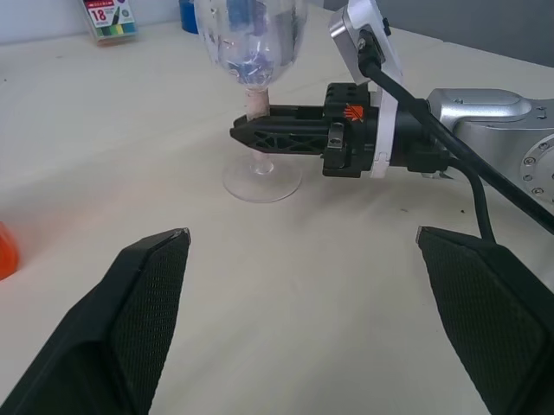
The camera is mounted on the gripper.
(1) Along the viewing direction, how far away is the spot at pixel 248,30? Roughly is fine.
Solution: About 7 inches.
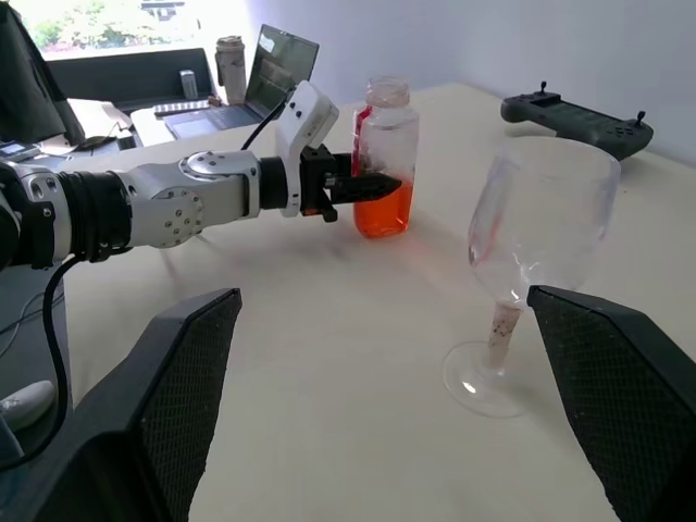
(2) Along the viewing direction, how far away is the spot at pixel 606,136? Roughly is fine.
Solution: About 21 inches.
